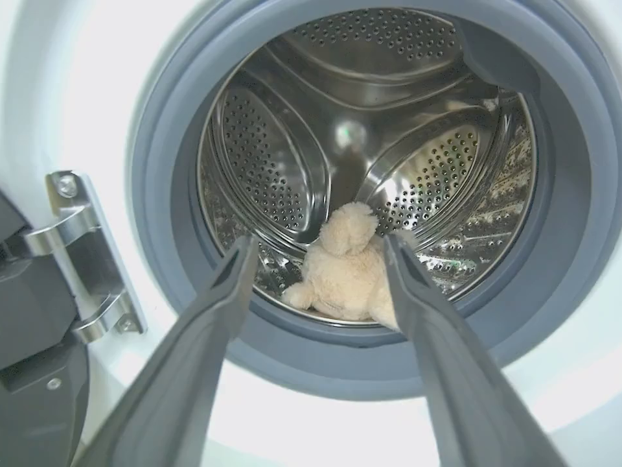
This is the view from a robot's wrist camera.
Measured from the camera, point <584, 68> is 16 cm away.
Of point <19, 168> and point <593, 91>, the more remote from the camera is point <19, 168>.
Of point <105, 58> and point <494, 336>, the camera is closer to point <105, 58>.
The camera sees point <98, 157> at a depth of 21 cm.
